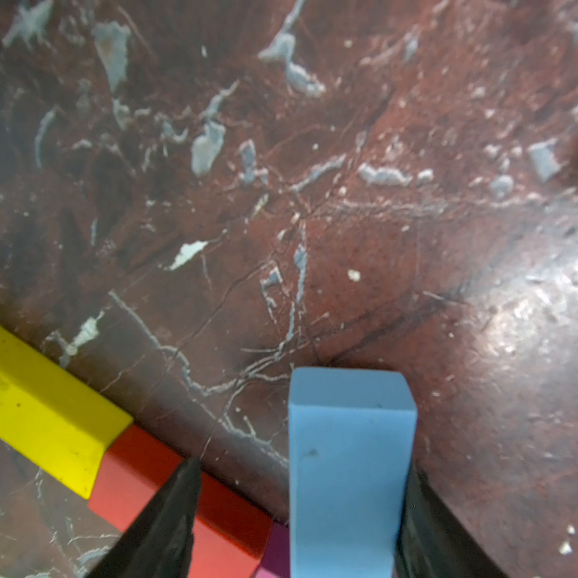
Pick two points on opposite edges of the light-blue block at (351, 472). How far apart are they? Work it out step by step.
Physical span ≈ 2.8 cm
Edge pixels: (290, 472), (407, 472)
Span in the image = 407 − 290 = 117 px
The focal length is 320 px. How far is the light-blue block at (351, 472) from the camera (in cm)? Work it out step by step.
Depth = focal length × physical span ÷ span in the image = 320 × 2.8 ÷ 117 = 7.7 cm
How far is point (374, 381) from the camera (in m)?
0.08
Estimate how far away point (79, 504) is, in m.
0.14
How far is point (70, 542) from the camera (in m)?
0.16
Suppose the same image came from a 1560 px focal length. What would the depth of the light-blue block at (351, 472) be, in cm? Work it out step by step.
Depth = focal length × physical span ÷ span in the image = 1560 × 2.8 ÷ 117 = 37.3 cm
